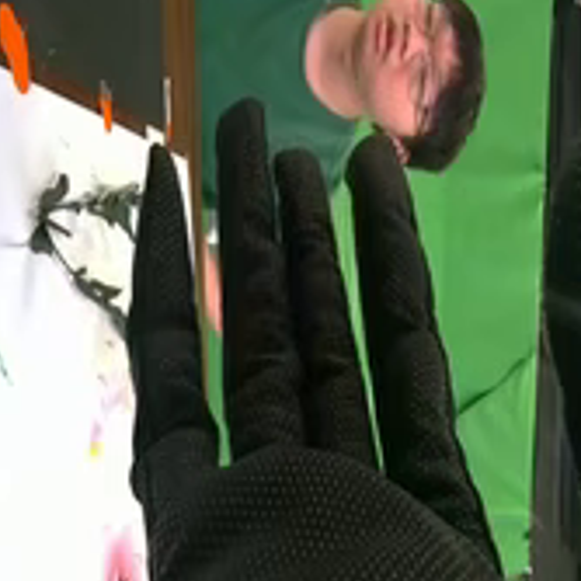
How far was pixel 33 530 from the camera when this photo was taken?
7.47 inches

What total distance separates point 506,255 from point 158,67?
1.354 m

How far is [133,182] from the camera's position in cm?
30.8

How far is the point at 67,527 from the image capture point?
0.217 m

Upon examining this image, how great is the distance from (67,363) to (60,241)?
38mm

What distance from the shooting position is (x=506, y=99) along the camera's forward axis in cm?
133.8

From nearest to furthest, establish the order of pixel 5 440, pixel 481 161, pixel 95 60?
pixel 5 440
pixel 95 60
pixel 481 161

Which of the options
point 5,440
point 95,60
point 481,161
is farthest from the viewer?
point 481,161

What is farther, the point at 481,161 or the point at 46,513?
the point at 481,161

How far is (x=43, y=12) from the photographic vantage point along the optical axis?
20.1cm

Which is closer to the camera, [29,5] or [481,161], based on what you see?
[29,5]

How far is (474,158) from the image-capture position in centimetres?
135.6

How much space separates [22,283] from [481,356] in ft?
4.780

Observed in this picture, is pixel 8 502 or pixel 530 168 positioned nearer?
pixel 8 502

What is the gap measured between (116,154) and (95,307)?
0.066m

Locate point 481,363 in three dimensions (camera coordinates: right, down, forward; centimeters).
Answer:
(68.9, 14.8, 138.7)

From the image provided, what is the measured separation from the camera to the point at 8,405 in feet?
0.574

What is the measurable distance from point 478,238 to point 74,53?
4.567ft

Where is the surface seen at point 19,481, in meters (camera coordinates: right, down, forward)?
(-0.124, 0.049, 0.181)

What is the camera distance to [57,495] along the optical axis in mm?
209

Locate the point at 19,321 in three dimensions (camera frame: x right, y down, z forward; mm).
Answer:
(-124, 8, 182)

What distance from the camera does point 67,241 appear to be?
22.0 cm
